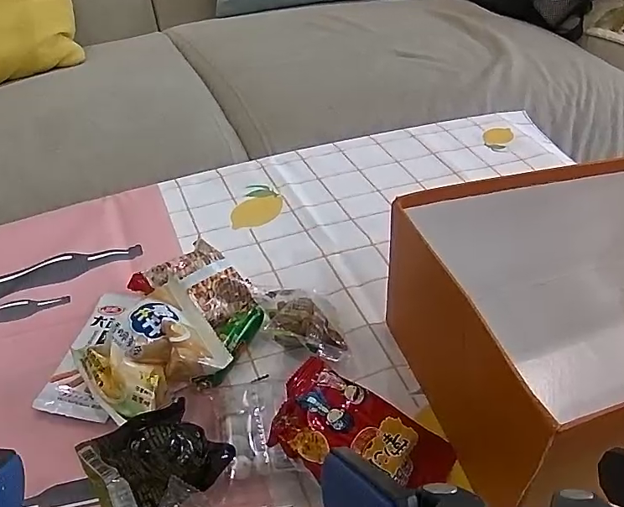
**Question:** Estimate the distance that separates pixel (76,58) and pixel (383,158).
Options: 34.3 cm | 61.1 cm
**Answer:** 61.1 cm

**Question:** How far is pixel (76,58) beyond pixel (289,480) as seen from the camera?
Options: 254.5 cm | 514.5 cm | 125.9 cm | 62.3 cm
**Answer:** 62.3 cm

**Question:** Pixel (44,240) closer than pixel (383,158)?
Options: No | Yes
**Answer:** Yes

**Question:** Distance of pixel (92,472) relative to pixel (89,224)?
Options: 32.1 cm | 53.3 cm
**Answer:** 32.1 cm

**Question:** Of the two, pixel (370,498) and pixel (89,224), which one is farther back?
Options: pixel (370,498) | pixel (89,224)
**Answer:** pixel (89,224)

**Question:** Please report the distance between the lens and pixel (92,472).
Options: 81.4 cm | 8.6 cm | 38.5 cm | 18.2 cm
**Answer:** 38.5 cm

